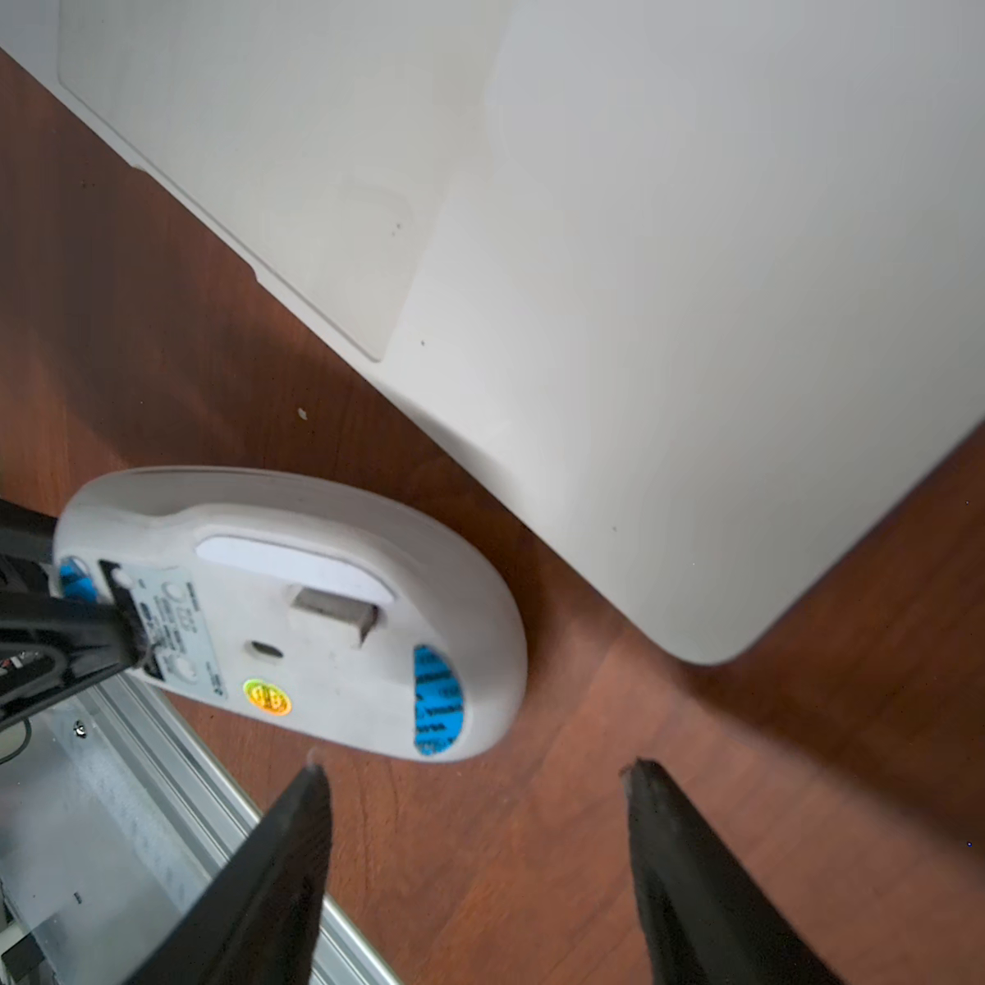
[request] Along the hand's own axes, what displacement gets it to the white mouse?
[A] 31 mm left / 19 mm up / 22 mm forward
[B] 31 mm right / 19 mm up / 22 mm forward
[reply] A
